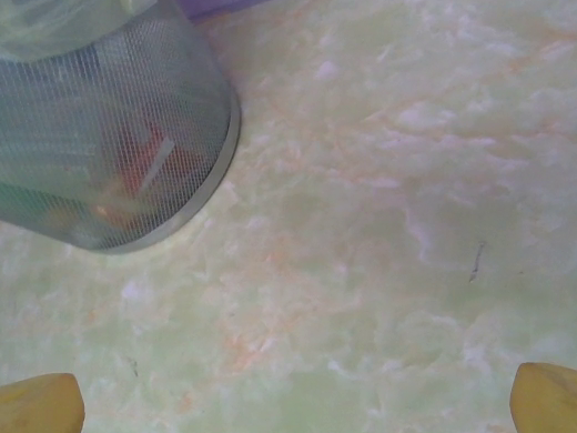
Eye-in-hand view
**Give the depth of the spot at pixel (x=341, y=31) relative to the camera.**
Around 15.3 inches

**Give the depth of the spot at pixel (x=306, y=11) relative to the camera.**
Around 16.5 inches

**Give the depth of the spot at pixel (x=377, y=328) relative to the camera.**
Around 10.4 inches

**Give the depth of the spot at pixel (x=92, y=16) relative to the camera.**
Around 8.8 inches

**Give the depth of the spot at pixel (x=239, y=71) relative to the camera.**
Around 16.5 inches

